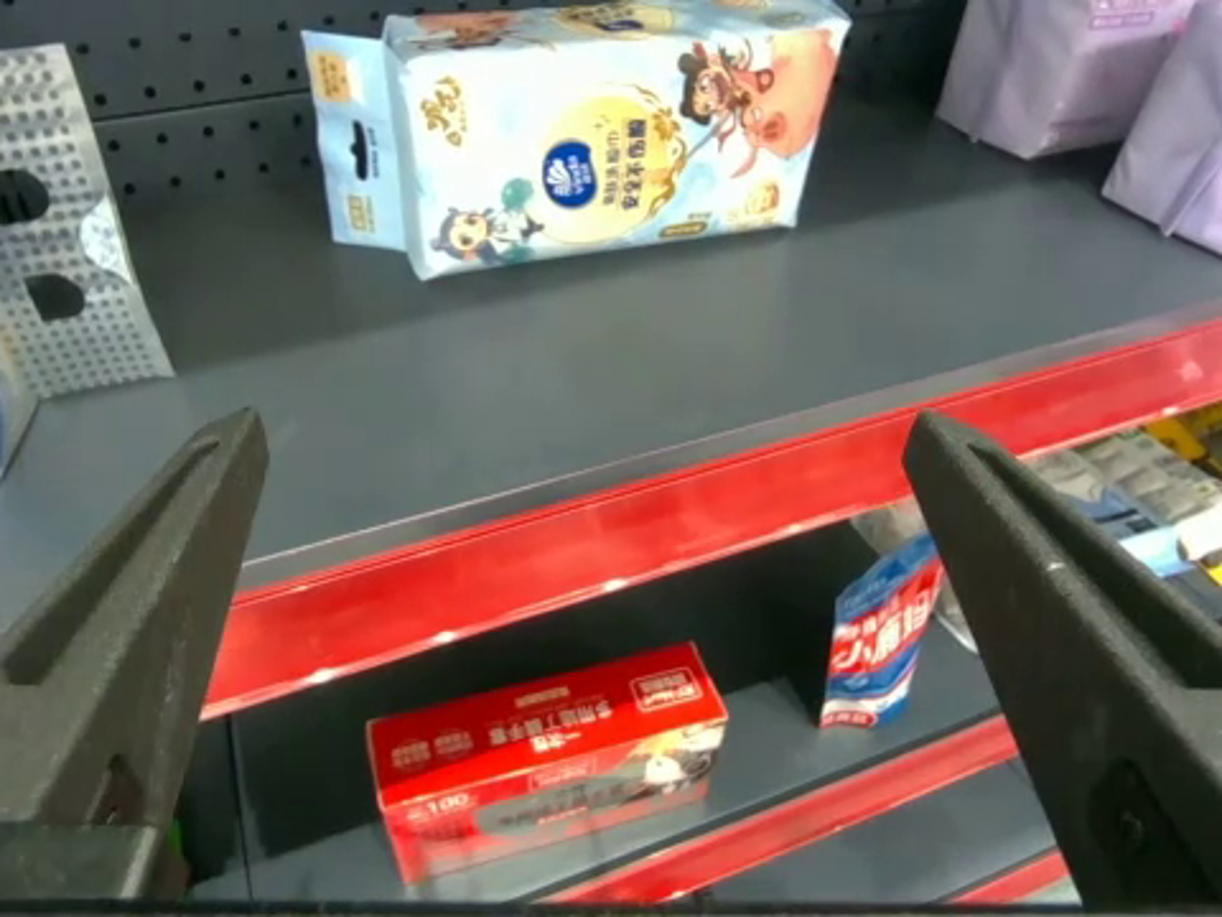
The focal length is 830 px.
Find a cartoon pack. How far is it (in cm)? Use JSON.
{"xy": [581, 128], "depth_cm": 37.4}
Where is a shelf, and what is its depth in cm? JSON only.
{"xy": [737, 332], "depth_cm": 37.7}
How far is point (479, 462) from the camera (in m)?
0.315
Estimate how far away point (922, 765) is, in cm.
68.8
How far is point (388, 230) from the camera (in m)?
0.433
